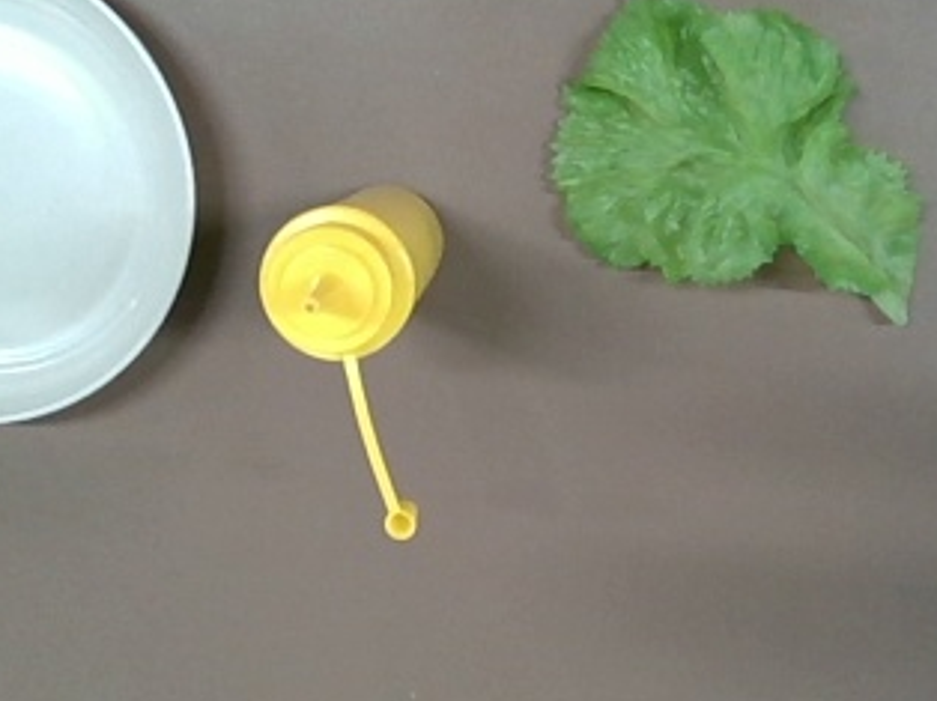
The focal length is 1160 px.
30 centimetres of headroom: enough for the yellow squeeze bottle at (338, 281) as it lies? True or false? True.
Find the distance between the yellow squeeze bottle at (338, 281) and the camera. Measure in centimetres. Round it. 34 centimetres.
